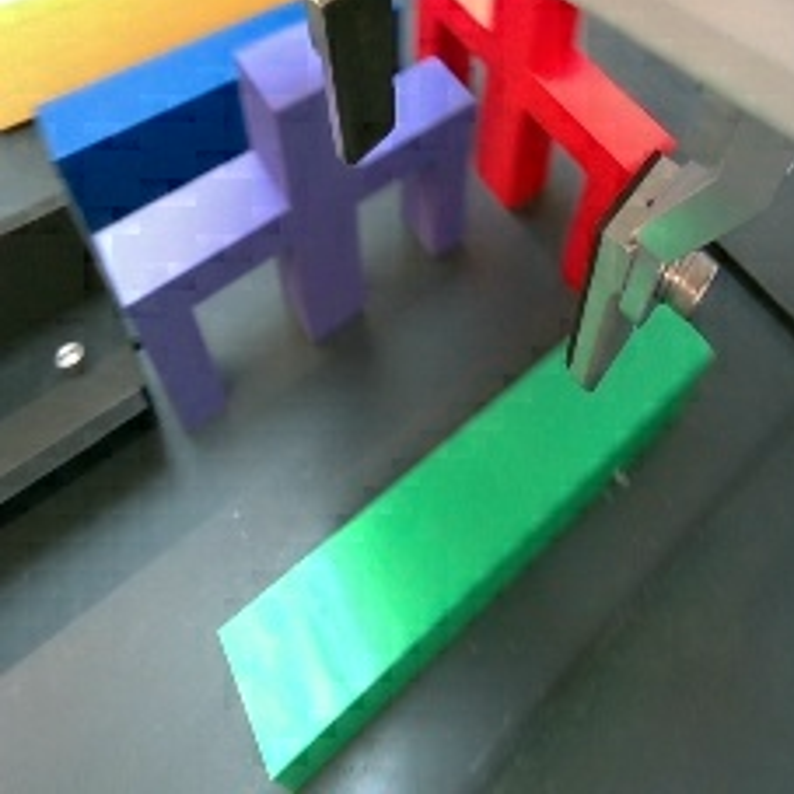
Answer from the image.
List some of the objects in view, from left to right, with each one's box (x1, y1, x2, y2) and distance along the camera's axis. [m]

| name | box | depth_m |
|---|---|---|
| blue block | [38, 3, 304, 231] | 0.274 |
| purple block | [94, 24, 476, 427] | 0.205 |
| green rectangular block | [220, 308, 710, 787] | 0.167 |

